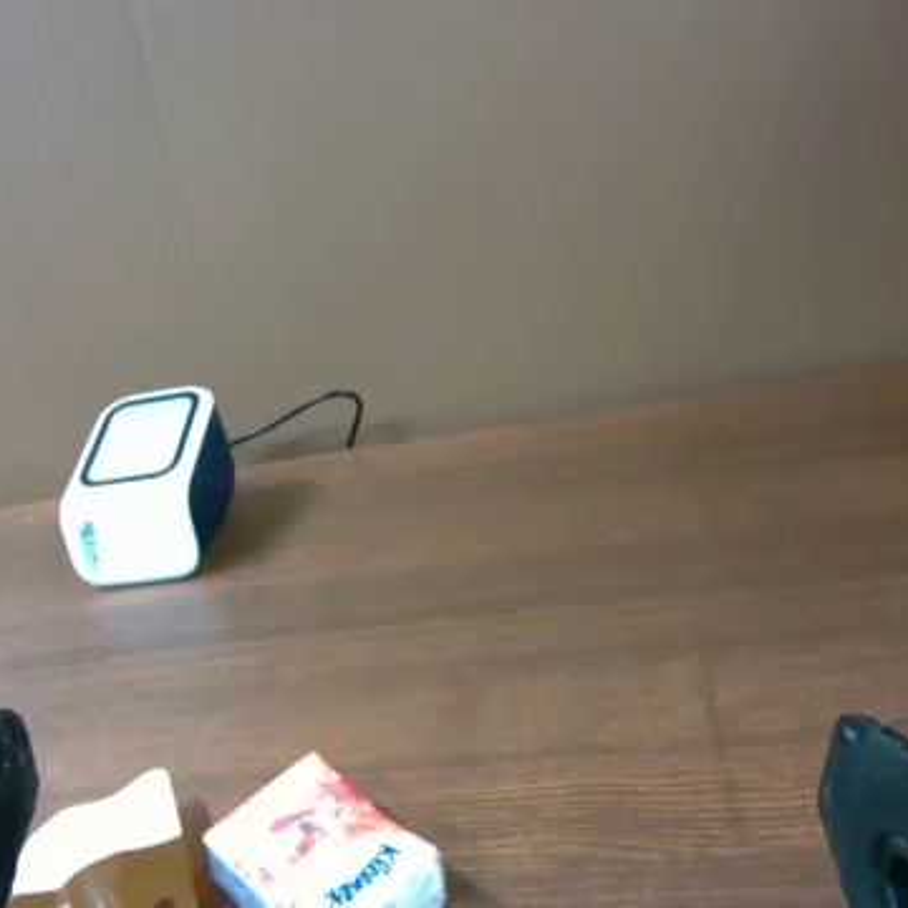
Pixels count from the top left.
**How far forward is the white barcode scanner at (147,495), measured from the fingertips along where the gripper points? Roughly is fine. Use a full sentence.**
The remaining forward travel before the fingers are even with the white barcode scanner at (147,495) is 37 cm.

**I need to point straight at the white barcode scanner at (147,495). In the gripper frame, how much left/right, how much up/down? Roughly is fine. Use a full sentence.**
The in-plane displacement from the gripper axis to the white barcode scanner at (147,495) amounts to 18 cm to the left and 16 cm down.

